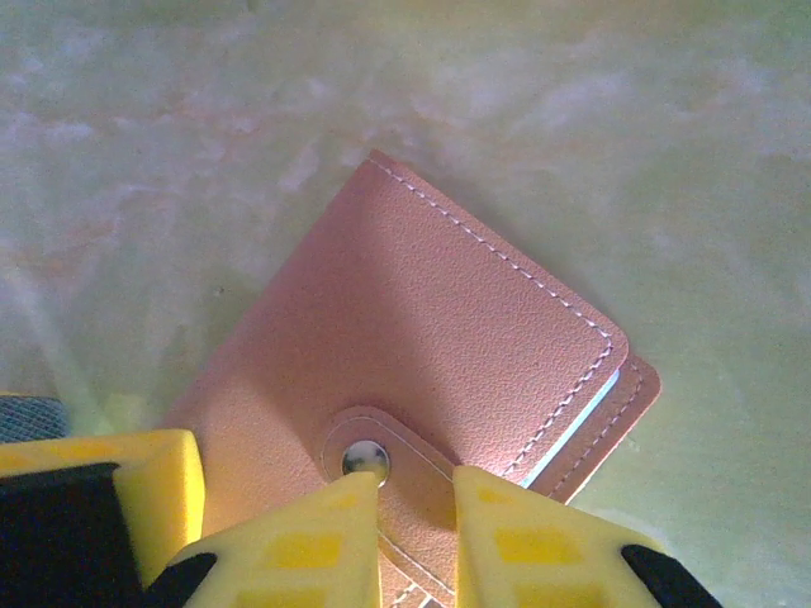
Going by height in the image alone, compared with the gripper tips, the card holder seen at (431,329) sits higher.
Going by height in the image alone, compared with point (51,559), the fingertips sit higher.
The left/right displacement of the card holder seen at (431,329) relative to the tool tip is 0.1 inches right.
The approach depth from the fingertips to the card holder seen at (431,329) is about 0.8 inches.
